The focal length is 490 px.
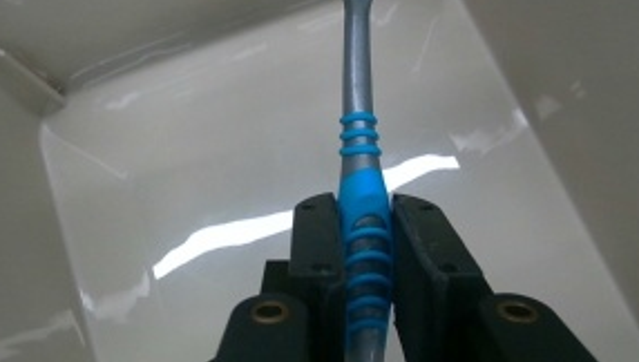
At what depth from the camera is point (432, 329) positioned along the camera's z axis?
7.4 centimetres

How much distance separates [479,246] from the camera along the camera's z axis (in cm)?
16.6

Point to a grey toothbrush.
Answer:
(358,79)

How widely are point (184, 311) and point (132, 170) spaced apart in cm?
5.5

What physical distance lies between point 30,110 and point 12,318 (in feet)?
0.256

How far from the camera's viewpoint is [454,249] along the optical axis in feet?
0.266

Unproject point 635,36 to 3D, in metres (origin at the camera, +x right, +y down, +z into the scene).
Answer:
(0.080, -0.037, 0.123)

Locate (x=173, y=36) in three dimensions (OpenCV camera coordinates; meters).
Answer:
(-0.056, -0.055, 0.186)

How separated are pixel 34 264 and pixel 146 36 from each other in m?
0.089

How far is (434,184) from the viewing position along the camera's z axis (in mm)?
173

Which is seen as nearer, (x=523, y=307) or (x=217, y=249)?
(x=523, y=307)

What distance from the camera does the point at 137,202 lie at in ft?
0.567

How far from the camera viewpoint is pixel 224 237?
169 mm

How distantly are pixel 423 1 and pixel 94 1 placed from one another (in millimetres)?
120

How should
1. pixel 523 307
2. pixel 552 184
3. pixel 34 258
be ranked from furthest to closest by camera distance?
pixel 552 184, pixel 34 258, pixel 523 307

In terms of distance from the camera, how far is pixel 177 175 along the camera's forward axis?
17.5 centimetres

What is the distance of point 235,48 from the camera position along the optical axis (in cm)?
18.9

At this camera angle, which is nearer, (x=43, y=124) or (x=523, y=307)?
(x=523, y=307)
